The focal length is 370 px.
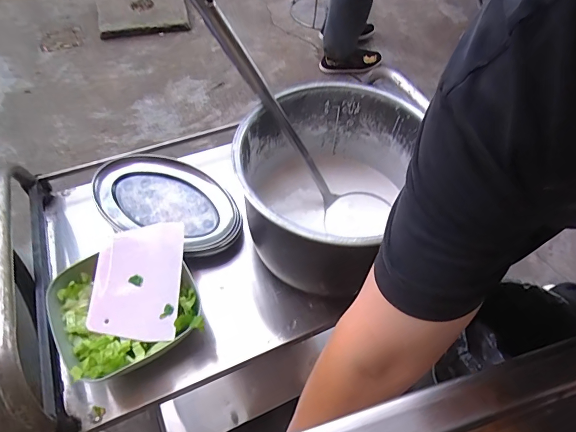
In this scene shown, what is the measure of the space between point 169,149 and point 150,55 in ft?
4.316

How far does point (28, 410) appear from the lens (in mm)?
315

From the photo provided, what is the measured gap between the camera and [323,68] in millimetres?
1557

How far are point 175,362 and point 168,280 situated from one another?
93 mm

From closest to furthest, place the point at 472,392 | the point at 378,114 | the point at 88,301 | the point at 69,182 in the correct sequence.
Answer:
the point at 472,392 < the point at 88,301 < the point at 378,114 < the point at 69,182

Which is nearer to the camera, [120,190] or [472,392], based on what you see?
[472,392]

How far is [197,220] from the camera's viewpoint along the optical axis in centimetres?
50.9

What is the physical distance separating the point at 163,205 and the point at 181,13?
152.9 cm

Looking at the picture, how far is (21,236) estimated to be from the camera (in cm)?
114.4

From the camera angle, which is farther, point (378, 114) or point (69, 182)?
point (69, 182)

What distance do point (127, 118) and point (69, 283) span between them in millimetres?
1070

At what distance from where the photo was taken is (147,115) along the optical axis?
133.2cm

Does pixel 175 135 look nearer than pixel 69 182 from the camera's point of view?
No

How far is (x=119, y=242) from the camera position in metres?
0.428

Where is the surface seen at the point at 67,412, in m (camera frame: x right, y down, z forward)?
(-0.229, 0.204, 0.387)

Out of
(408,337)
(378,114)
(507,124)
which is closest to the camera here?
(507,124)

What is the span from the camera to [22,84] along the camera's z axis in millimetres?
1473

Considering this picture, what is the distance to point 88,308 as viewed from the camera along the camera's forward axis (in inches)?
16.04

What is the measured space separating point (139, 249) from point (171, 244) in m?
0.036

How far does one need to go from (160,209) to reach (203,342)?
189mm

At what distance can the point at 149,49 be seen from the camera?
1.627 m

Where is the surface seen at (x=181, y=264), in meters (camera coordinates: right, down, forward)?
(-0.121, 0.055, 0.424)

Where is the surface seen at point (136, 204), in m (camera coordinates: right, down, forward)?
(-0.207, -0.016, 0.511)
